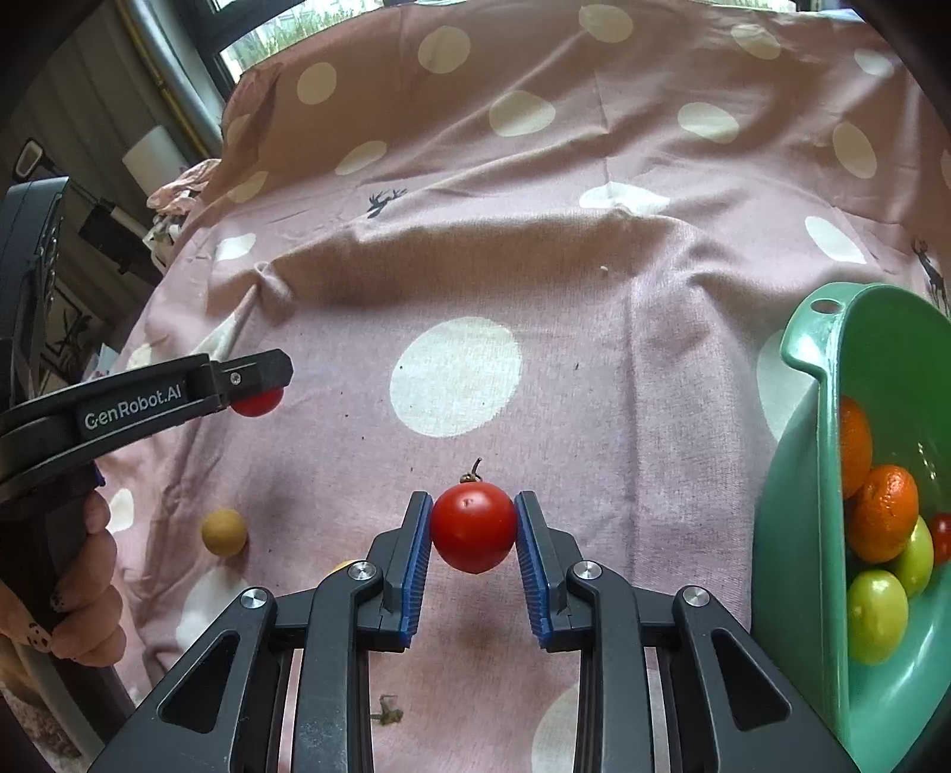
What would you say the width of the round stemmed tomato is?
29 mm.

